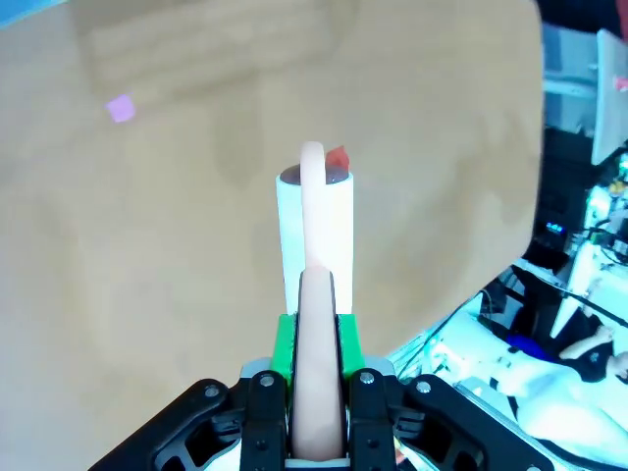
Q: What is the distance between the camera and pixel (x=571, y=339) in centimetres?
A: 181.5
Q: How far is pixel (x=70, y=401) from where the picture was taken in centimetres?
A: 31.3
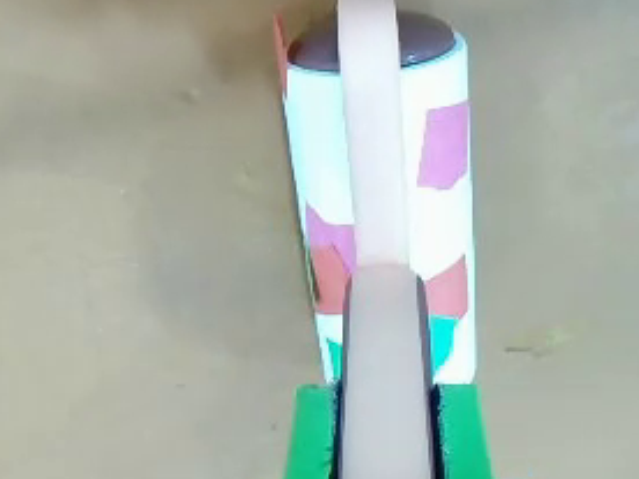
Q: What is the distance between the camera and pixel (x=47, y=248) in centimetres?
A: 22.4
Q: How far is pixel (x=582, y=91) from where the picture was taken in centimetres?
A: 24.6
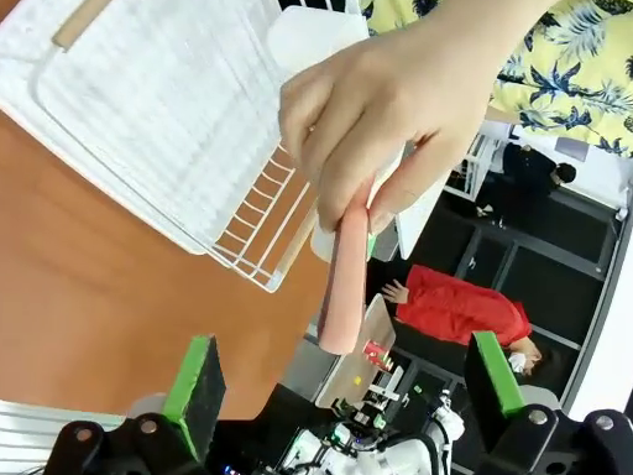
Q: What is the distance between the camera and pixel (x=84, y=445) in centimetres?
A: 10.1
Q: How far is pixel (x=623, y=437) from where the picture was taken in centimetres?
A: 9.3
